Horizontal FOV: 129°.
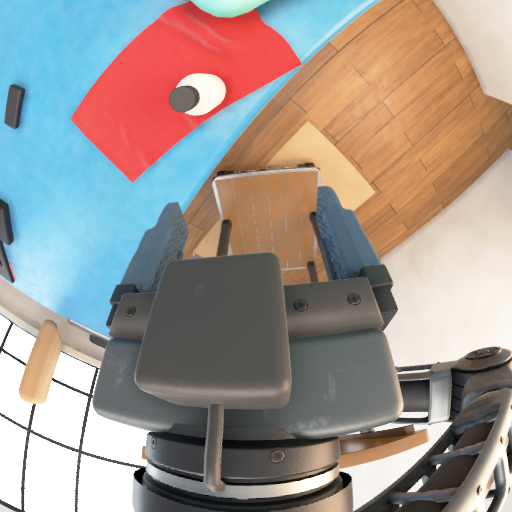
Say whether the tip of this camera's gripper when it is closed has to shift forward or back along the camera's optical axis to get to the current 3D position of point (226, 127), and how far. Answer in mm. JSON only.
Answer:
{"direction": "forward", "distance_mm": 274}

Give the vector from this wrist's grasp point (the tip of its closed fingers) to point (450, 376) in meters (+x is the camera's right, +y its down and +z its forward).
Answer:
(0.263, 0.192, 0.037)

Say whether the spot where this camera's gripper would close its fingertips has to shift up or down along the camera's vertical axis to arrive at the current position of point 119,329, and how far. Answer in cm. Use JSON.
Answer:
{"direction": "down", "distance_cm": 5.9}

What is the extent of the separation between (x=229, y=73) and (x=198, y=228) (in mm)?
1238

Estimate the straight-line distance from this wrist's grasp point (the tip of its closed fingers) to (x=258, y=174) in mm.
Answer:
1025

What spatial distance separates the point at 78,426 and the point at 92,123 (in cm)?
205.2

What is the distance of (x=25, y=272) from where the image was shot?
78.2 cm

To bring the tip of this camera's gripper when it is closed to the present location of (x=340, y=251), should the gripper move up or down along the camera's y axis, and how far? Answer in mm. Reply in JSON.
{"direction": "down", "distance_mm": 30}

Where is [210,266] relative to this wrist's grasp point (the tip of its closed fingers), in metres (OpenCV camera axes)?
(-0.006, 0.035, -0.100)

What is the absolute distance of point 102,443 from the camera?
1.07 m

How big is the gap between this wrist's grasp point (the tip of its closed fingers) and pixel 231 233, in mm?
1232

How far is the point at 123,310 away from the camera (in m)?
0.07

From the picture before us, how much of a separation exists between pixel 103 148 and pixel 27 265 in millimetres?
910

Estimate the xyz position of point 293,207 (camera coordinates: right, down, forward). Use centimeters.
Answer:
(21.1, -27.2, 124.4)

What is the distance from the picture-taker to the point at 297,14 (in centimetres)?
24.9

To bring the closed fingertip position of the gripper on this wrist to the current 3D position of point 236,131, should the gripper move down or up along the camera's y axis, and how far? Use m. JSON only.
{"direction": "up", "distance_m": 0.236}

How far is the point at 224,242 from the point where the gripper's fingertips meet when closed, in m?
1.01

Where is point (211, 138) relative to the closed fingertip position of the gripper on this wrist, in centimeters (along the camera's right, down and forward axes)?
(-9.2, -22.5, 29.1)

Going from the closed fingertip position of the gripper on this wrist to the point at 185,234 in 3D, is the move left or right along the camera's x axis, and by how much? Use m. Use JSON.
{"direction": "left", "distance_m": 0.046}

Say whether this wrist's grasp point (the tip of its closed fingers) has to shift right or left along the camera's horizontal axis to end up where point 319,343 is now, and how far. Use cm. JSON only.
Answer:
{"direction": "right", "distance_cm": 2.3}
